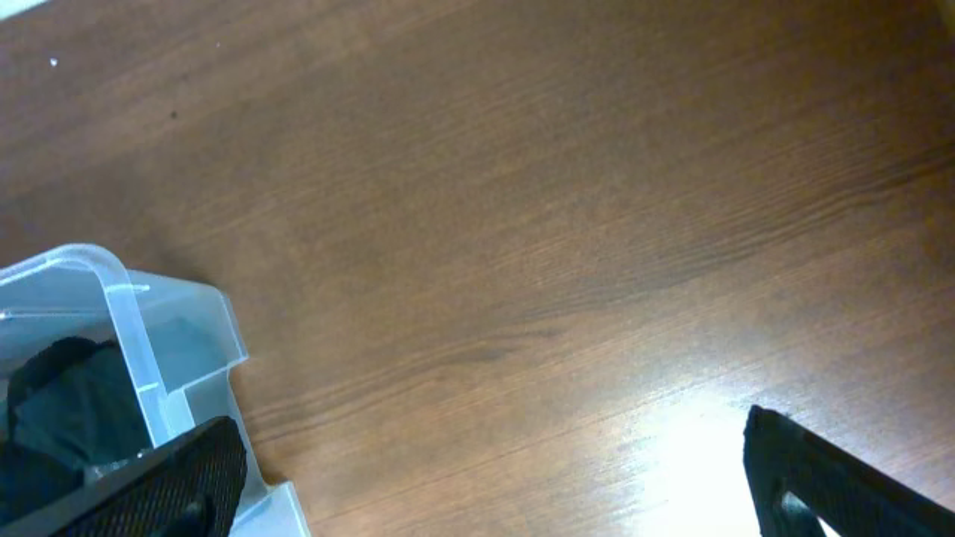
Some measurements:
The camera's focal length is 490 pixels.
**Should the TCP slide left or right to align with the container seen at (70, 291)?**
Left

**Forward distance along the gripper's pointing direction, fingertips to the container seen at (70, 291), in inches?**
7.8 inches

